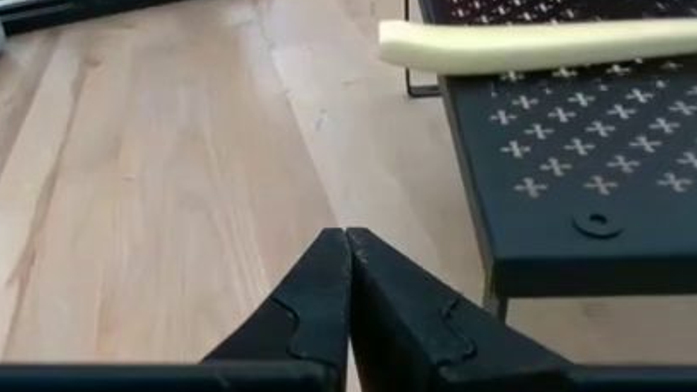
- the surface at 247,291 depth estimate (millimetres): 301
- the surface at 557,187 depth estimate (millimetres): 137
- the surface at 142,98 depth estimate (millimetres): 485
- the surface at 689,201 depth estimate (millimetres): 131
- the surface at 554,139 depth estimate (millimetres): 153
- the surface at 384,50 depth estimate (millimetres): 177
